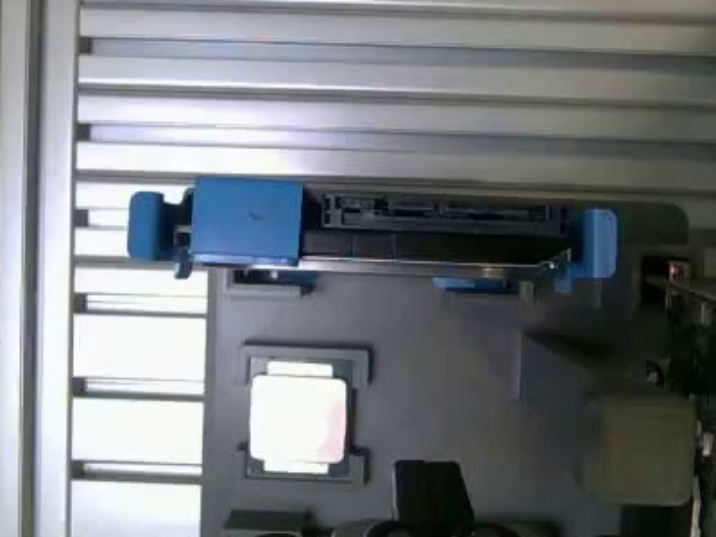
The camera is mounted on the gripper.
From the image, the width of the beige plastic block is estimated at 27 millimeters.
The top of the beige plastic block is 146 millimeters above the table.
